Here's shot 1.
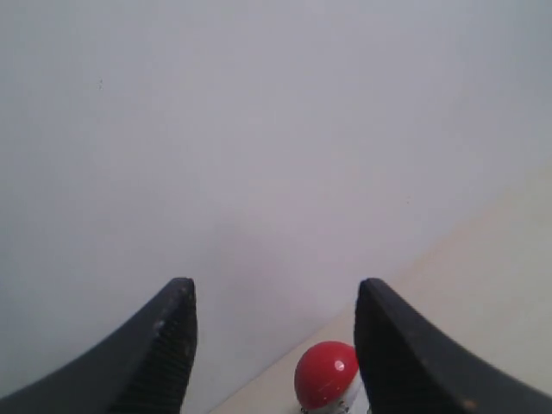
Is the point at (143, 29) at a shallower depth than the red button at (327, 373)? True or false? false
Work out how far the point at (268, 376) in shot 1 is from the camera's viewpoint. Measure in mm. 709 mm
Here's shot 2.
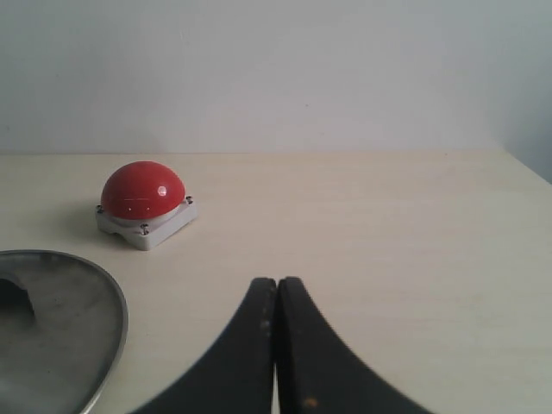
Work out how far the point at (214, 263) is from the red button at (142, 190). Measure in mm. 106 mm
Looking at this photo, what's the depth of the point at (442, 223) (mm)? 498 mm
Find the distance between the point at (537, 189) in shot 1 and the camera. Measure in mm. 588 mm
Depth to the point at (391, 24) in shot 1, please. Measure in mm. 573 mm
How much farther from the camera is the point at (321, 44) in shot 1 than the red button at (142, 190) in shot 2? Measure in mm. 139 mm
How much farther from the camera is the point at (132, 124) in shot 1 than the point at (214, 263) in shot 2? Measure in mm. 174 mm
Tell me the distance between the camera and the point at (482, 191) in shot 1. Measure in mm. 638 mm
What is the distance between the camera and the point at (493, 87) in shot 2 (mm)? 636 mm
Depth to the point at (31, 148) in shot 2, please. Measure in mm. 667 mm
